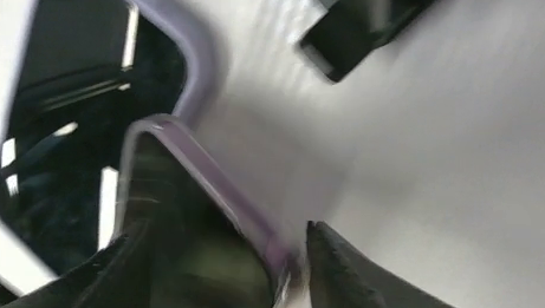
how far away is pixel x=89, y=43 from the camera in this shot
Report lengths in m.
0.182 m
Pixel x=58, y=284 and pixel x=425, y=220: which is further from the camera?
pixel x=425, y=220
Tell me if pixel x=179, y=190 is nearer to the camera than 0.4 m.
yes
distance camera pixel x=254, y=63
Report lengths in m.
0.167 m
